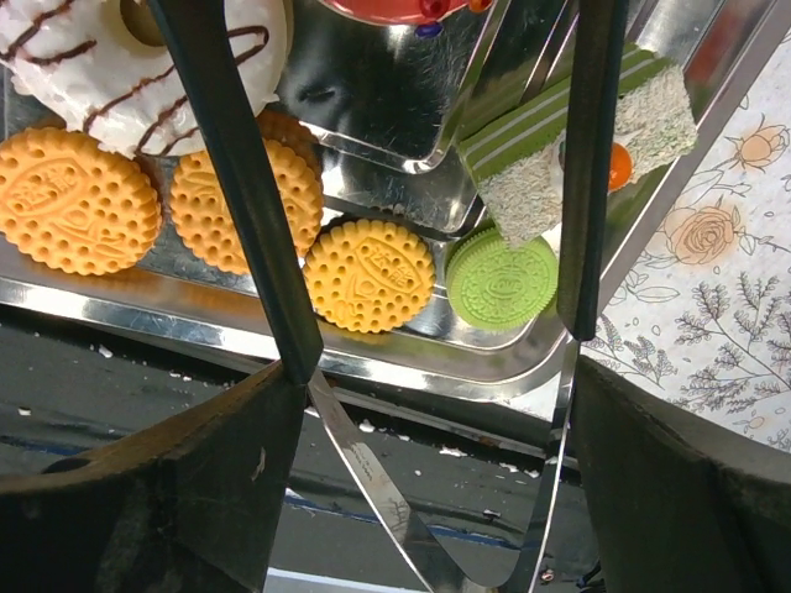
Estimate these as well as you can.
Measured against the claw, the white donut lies left.
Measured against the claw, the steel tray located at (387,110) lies left.
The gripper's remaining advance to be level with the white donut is 43 millimetres.
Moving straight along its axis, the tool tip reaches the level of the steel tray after 77 millimetres.
